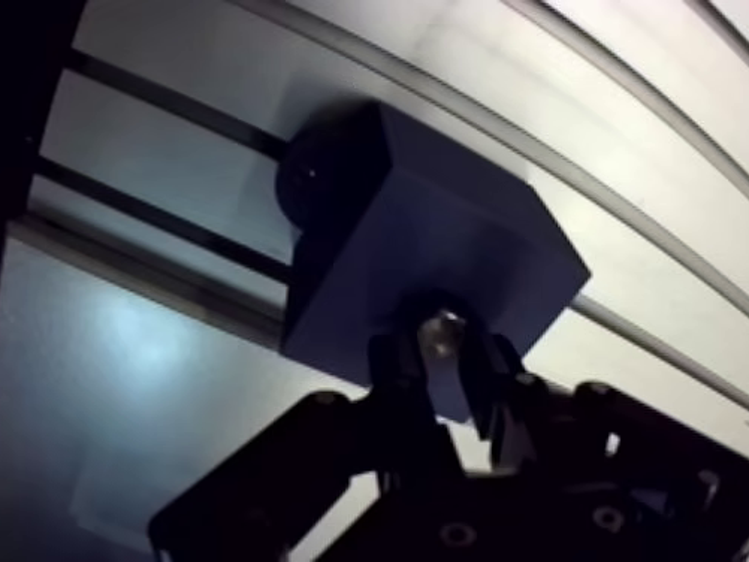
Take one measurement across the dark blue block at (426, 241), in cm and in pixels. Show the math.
Real span ≈ 9.5 cm
Edge pixels: (298, 245), (565, 238)
Apparent span = √((565 - 298)² + (245 - 238)²) = 267 px
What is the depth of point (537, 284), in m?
0.17
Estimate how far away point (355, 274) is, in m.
0.17
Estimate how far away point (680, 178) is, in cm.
22.9
